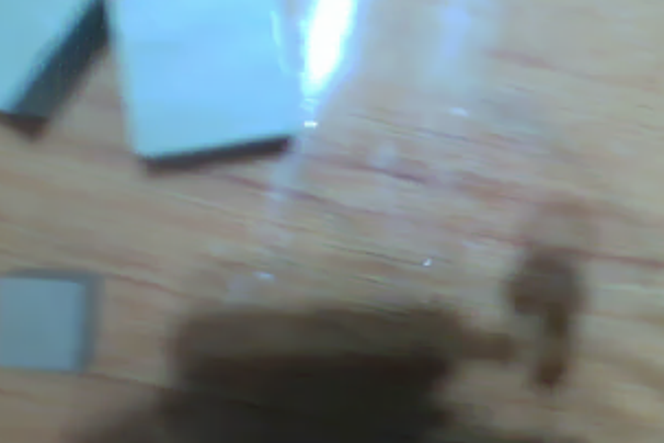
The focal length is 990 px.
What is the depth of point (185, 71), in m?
0.299
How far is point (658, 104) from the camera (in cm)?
35.1
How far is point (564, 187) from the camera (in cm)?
35.4
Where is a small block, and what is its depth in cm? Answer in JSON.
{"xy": [209, 73], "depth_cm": 29.9}
